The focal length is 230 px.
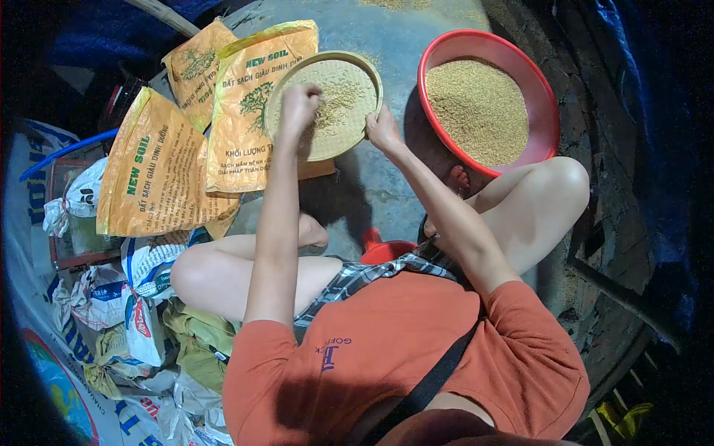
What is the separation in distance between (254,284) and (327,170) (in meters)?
0.42

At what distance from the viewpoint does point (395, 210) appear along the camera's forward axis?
650 millimetres

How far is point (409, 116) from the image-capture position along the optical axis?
2.056 ft

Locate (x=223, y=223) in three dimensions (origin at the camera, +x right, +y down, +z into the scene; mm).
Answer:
(-435, 6, 670)

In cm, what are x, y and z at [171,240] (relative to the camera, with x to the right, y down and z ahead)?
(-58.3, 5.8, 55.3)

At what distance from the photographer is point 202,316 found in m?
0.67

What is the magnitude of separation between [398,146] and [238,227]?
0.61 meters

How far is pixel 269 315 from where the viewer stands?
24.5cm

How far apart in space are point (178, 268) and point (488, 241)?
46.4cm

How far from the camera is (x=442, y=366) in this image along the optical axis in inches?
7.00

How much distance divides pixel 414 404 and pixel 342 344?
0.346 feet

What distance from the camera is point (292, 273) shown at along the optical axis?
1.100ft

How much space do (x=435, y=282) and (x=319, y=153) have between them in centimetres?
32.7

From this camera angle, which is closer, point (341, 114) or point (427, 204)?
point (427, 204)

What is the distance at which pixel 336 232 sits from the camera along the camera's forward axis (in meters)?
0.68

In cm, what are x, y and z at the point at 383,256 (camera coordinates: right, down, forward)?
(6.4, 7.8, 51.6)

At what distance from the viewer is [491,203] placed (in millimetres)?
348

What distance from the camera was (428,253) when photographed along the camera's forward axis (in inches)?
16.30

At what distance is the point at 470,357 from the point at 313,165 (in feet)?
1.97
